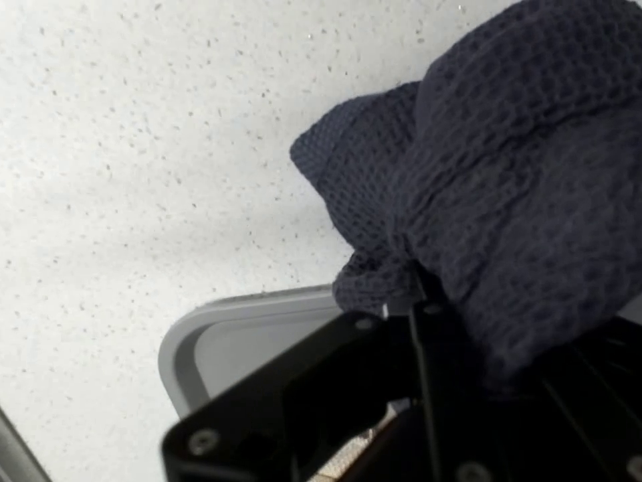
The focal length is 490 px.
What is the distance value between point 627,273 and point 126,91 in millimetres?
257

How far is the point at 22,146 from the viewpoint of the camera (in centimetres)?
29.3

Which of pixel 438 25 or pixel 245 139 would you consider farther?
pixel 245 139

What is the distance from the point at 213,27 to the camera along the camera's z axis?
0.826 feet

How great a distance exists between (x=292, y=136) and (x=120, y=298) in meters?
0.167

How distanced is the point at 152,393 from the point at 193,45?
0.257 metres

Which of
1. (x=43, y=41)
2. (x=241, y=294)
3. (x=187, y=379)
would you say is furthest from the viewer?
(x=187, y=379)

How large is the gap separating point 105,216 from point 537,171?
26.8 centimetres

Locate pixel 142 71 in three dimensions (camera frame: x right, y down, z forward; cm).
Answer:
(-9.4, -9.0, 26.6)

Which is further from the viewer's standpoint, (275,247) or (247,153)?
(275,247)

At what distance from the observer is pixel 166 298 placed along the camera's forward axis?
0.336m

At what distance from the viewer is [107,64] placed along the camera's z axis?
0.873 ft

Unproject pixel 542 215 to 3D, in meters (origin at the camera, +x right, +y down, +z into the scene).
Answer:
(0.052, -0.006, 0.112)

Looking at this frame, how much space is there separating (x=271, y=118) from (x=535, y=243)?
7.46 inches

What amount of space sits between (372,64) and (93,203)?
187 mm

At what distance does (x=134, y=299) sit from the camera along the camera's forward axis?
33.9cm

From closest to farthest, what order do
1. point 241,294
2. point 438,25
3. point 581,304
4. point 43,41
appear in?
point 581,304
point 438,25
point 43,41
point 241,294

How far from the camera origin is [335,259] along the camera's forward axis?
0.310 meters

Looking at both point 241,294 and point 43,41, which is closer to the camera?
point 43,41

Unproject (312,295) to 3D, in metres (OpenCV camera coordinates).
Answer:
(-0.005, 0.034, 0.304)

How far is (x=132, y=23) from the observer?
0.836ft

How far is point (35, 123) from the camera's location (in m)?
0.286

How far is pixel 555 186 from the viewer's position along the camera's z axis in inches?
4.44
